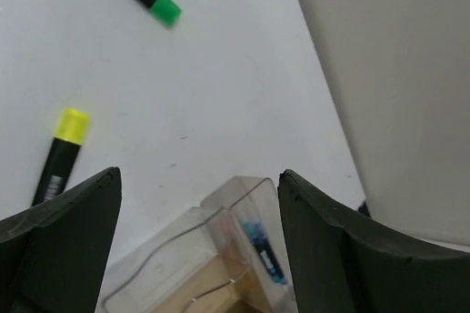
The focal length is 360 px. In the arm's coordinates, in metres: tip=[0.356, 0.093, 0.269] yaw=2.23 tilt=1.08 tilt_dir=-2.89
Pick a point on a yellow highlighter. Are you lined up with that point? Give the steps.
Yellow highlighter: at (70, 136)
Going straight down, the gripper lands at: (60, 165)
Gap right in the image ~ 0.008 m
Gap up in the image ~ 0.029 m
Image right, in the arm's axes = (cos(yaw), sin(yaw)) = (cos(2.23), sin(2.23)) = (-0.612, 0.790)
Image up, in the arm's axes = (-sin(yaw), cos(yaw)) = (-0.790, -0.612)
Move = gap right * image right + gap up * image up = 0.008 * (-0.612, 0.790) + 0.029 * (-0.790, -0.612) = (-0.028, -0.011) m
New position = tip + move = (0.356, 0.093) + (-0.028, -0.011) = (0.328, 0.082) m
Length of the move = sqrt((-0.028)**2 + (-0.011)**2) = 0.030 m
Lined up (within 0.02 m)? 0.030 >= 0.02, so no
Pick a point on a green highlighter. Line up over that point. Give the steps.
Green highlighter: at (161, 5)
Going straight down, the gripper lands at: (60, 165)
Gap right in the image ~ 0.104 m
Gap up in the image ~ 0.184 m
Image right, in the arm's axes = (cos(yaw), sin(yaw)) = (cos(2.23), sin(2.23)) = (-0.612, 0.790)
Image up, in the arm's axes = (-sin(yaw), cos(yaw)) = (-0.790, -0.612)
Move = gap right * image right + gap up * image up = 0.104 * (-0.612, 0.790) + 0.184 * (-0.790, -0.612) = (-0.209, -0.030) m
New position = tip + move = (0.356, 0.093) + (-0.209, -0.030) = (0.147, 0.063) m
Length of the move = sqrt((-0.209)**2 + (-0.030)**2) = 0.211 m
Lined up before the move (within 0.02 m)? 0.211 >= 0.02, so no
